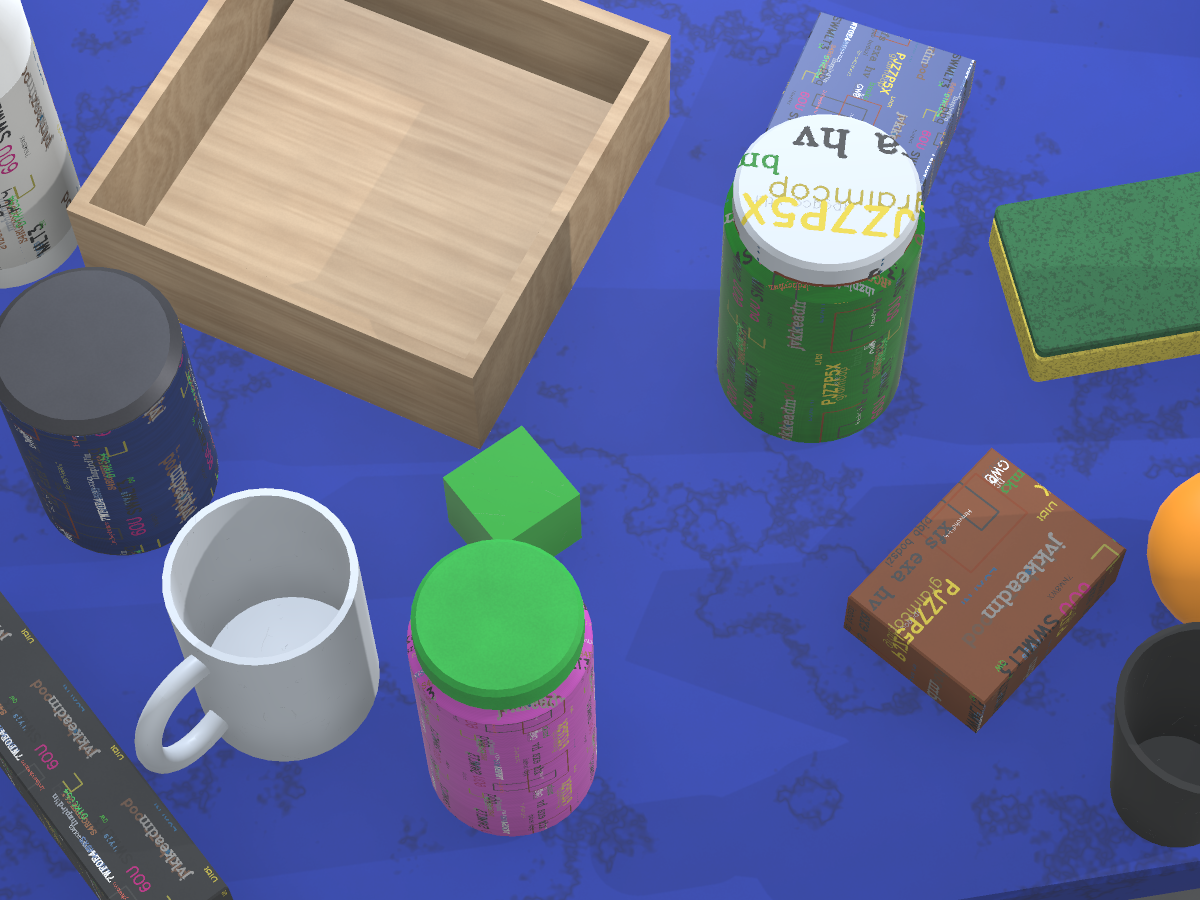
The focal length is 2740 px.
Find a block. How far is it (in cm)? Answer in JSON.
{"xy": [514, 497], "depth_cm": 108.2}
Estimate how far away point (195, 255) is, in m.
1.114
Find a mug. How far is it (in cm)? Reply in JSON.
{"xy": [258, 606], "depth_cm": 109.9}
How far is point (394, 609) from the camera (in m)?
1.102
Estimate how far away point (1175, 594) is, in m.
1.059
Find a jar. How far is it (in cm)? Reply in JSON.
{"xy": [818, 277], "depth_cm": 102.2}
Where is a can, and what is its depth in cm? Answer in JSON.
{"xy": [106, 409], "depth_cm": 102.2}
